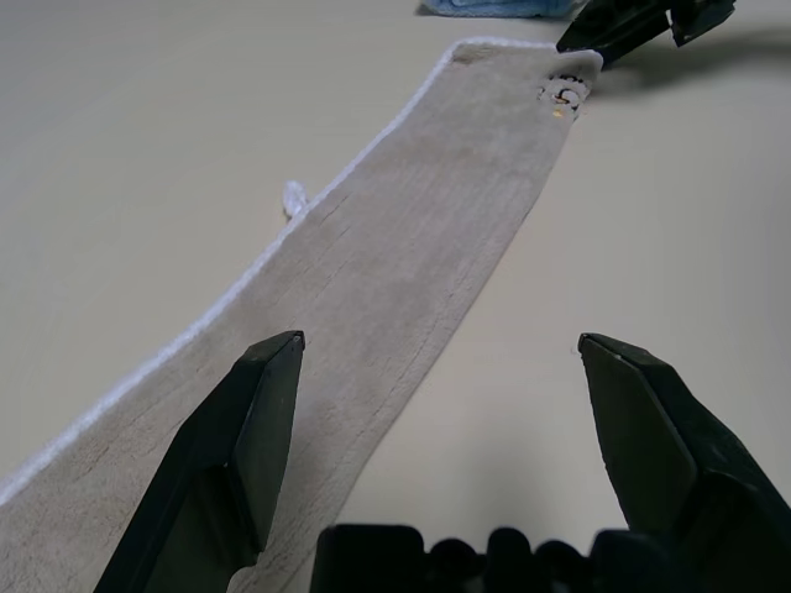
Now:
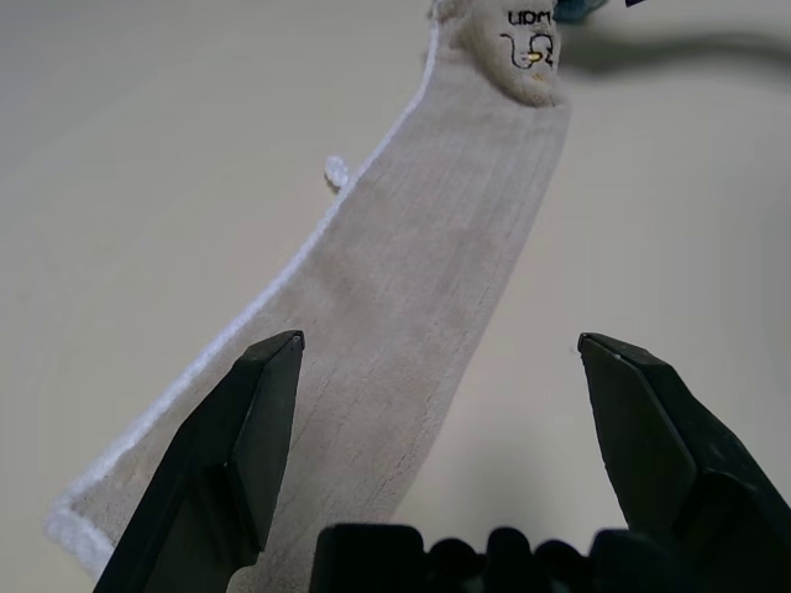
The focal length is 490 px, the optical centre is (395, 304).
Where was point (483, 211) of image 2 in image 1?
[452, 248]
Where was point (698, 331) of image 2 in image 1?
hidden
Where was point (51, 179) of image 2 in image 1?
[19, 175]
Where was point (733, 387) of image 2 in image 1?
hidden
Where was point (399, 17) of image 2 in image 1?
[399, 31]
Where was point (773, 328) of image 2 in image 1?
[741, 404]
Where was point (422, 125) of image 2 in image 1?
[403, 147]
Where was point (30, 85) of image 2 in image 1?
[17, 74]
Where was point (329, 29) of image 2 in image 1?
[326, 37]
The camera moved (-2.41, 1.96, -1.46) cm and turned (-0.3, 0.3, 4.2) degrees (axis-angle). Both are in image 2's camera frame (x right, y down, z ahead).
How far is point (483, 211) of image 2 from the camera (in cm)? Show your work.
Match in image 1: (452, 248)
Lens distortion: small
Without the rotation = (452, 248) rotated by (0.3, -0.3, -4.2) degrees = (445, 242)
Shift in x = 445 - 483 = -38 px
Pixels from centre = 445 - 395 = 50 px
Depth = (focal length · move right - pixels from centre · move ahead) / shift = (490 · (-2.41) - 50 · (-1.46)) / (-38) = (-1180.9 - (-73)) / (-38) = -1107.9 / (-38) = 29.2 cm
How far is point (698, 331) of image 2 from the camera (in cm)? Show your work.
Match in image 1: hidden, so can't triangulate
Depth ≈ 22.0 cm
